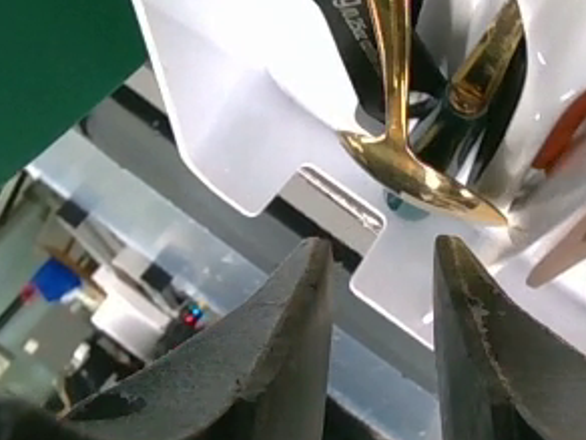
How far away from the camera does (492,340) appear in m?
0.094

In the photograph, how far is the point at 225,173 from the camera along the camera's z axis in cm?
22.5

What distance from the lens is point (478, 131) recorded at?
5.79 inches

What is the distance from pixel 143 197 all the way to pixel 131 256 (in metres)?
0.381

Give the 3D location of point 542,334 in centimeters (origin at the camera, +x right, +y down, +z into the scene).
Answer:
(3.1, 1.4, 9.5)

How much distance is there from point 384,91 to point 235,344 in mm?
67

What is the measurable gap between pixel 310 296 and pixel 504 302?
0.027m

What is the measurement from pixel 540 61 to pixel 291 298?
4.9 cm

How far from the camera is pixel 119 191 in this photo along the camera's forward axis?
0.618 meters

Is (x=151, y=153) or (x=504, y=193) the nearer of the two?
(x=504, y=193)

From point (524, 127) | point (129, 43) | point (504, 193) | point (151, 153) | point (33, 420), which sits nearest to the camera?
point (33, 420)

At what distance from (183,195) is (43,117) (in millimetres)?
287

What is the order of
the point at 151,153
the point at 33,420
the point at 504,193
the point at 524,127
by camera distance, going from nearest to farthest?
the point at 33,420 → the point at 524,127 → the point at 504,193 → the point at 151,153

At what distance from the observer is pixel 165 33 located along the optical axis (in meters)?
0.153

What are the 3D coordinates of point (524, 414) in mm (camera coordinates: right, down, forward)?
(21, 17, 69)

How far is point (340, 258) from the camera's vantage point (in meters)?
0.381

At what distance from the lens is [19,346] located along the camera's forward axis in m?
4.066

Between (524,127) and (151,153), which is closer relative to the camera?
(524,127)

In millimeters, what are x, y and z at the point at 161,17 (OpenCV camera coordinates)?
(-24, -38, 147)

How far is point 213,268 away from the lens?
2.041 feet

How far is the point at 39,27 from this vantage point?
172mm

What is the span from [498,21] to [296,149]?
124 millimetres
